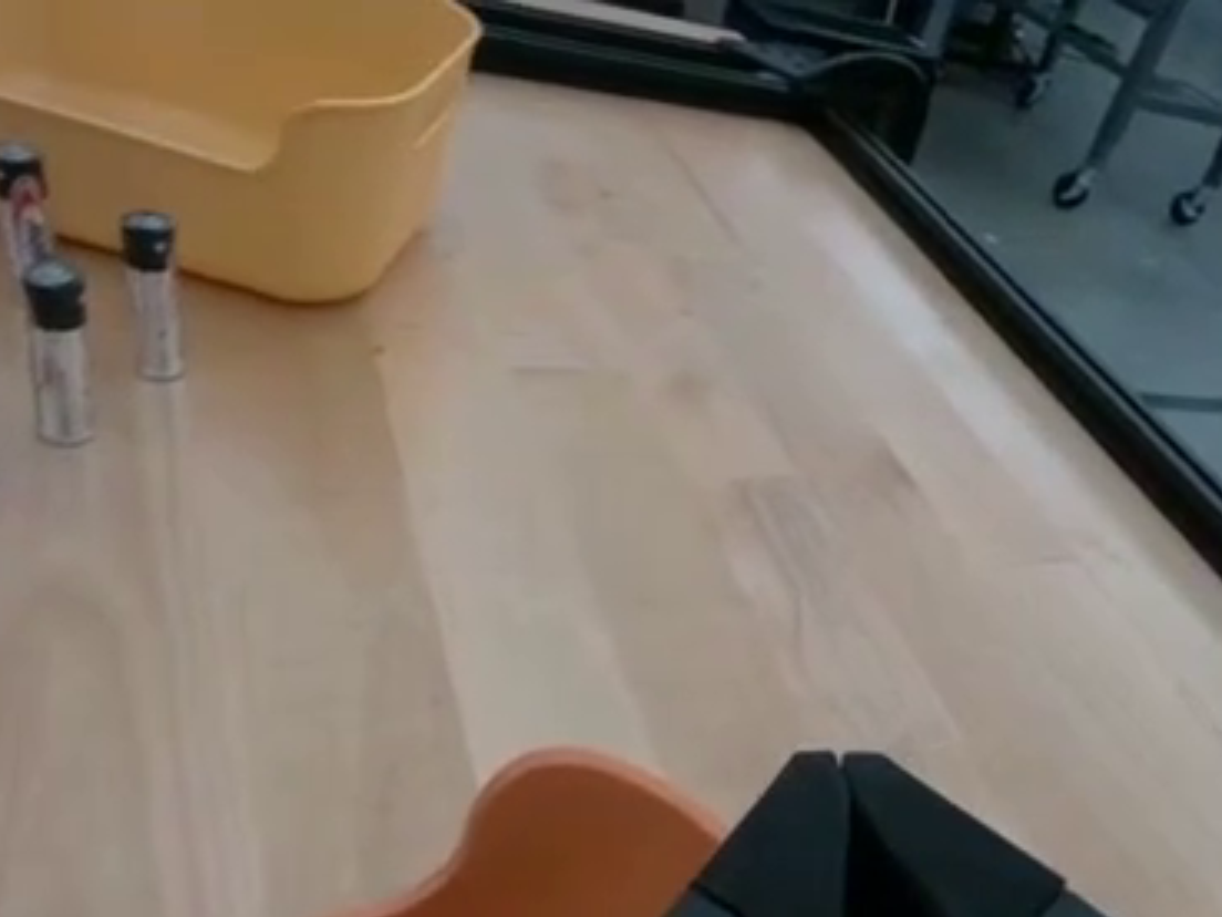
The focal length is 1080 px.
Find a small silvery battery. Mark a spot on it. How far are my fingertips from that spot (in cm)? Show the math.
Where the fingertips would meet: at (848, 787), depth ~ 10.9 cm
Small silvery battery: at (51, 280), depth ~ 26.6 cm
Ahead = object depth - fingertip depth = 26.6 - 10.9 = 15.7 cm
Right of the fingertips ~ -18.3 cm
Down from the fingertips ~ -9.9 cm
Total distance = sqrt(ahead**2 + right**2 + down**2) = sqrt(15.7**2 + (-18.3)**2 + (-9.9)**2) = 26.1 cm
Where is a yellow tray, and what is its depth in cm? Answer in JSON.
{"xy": [250, 114], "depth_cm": 46.1}
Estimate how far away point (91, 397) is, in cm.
31.0
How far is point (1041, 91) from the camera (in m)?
3.770
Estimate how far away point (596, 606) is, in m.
0.305
